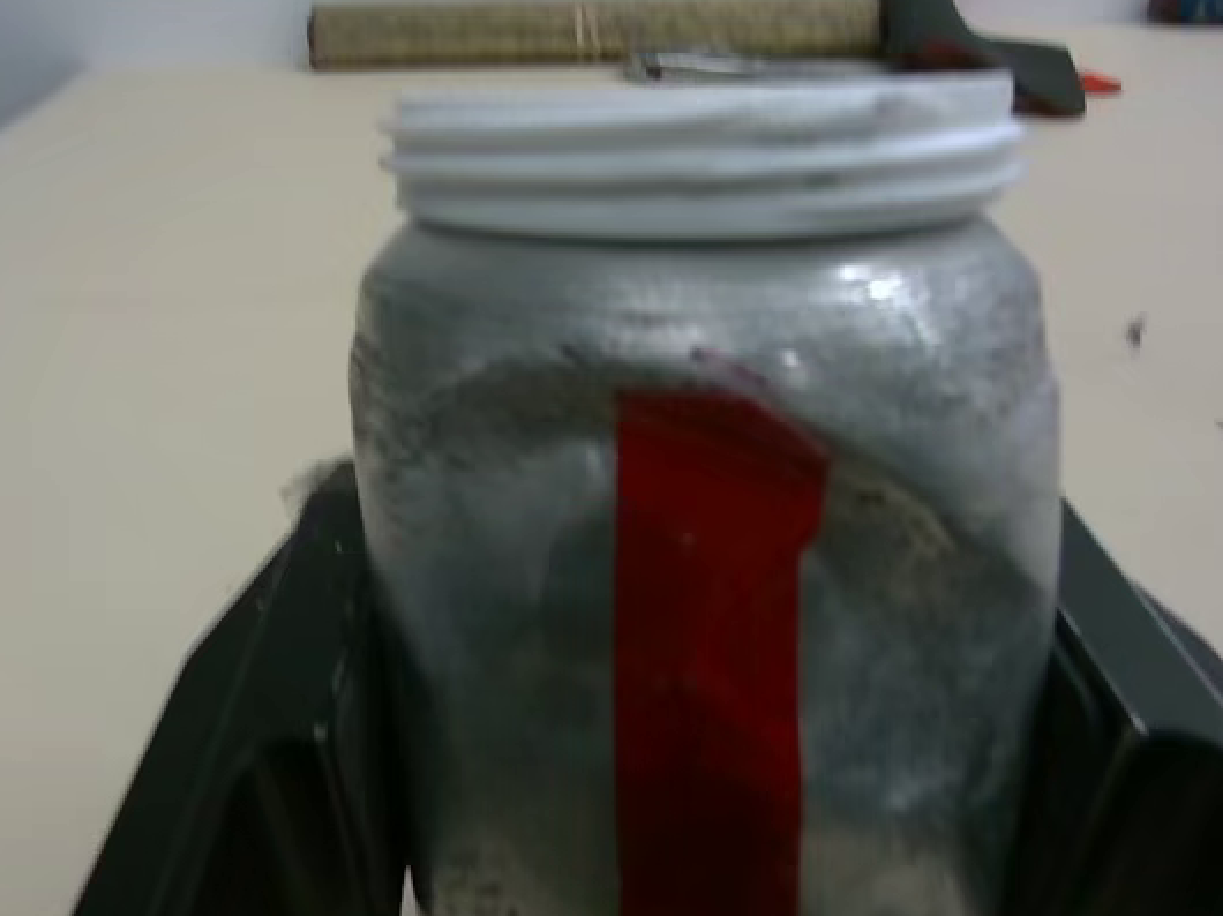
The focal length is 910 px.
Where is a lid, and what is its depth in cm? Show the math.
Location: (884, 153)
Edge pixels: (398, 175), (1016, 148)
Size in the image = √((1016 - 398)² + (175 - 148)²) = 619 px
Physical size ≈ 4.1 cm
Distance from the camera = focal length × physical size / size in the image = 910 × 4.1 / 619 = 6.0 cm
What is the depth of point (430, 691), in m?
0.063
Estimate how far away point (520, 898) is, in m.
0.064
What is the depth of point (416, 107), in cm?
6.0
